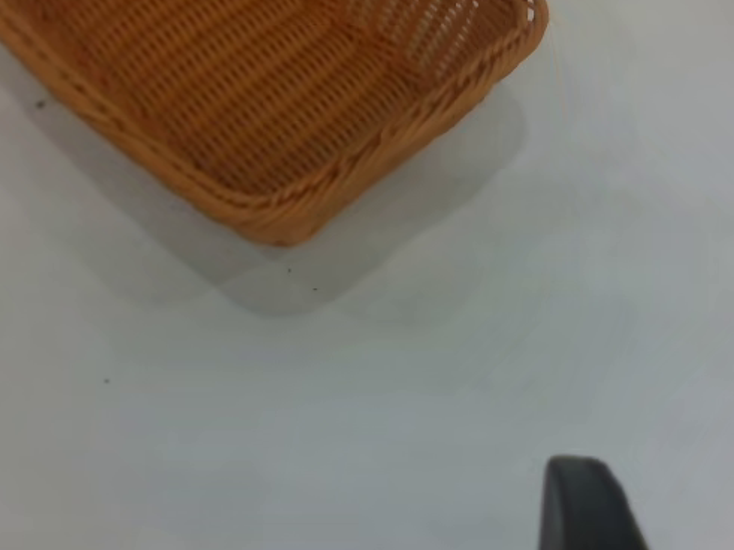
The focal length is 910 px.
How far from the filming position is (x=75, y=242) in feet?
1.51

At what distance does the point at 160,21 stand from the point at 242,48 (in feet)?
0.16

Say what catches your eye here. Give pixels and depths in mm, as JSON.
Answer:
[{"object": "basket", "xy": [226, 65], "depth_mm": 503}]

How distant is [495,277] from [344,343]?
8.5 cm

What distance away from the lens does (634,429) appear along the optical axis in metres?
0.43

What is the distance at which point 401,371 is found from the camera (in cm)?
43.7

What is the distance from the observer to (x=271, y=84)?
0.50m

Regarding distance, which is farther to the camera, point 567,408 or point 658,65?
point 658,65

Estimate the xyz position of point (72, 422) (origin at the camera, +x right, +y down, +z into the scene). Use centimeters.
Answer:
(-13.6, 6.8, 41.7)

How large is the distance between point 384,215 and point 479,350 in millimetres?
88

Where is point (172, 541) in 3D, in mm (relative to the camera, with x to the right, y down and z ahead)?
(-85, 117, 395)

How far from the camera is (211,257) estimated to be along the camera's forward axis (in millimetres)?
460

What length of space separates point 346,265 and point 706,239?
0.619 ft

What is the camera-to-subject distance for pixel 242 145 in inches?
19.01

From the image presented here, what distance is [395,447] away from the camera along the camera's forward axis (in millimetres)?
420

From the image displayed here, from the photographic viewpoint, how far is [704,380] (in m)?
0.45

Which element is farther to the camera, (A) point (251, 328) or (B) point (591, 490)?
(A) point (251, 328)

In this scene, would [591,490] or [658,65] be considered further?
[658,65]
